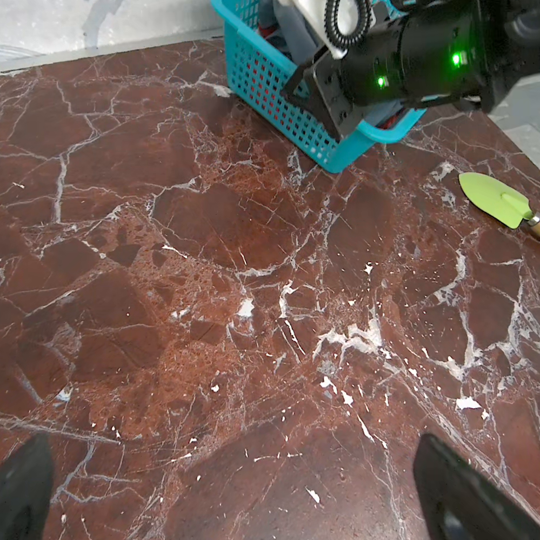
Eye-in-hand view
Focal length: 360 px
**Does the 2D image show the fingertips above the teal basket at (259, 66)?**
No

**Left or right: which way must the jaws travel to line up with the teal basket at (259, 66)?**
Right

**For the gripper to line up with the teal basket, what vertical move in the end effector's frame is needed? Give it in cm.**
8 centimetres up

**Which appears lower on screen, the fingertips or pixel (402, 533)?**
Pixel (402, 533)

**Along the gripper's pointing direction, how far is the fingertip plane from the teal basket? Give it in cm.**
~40 centimetres

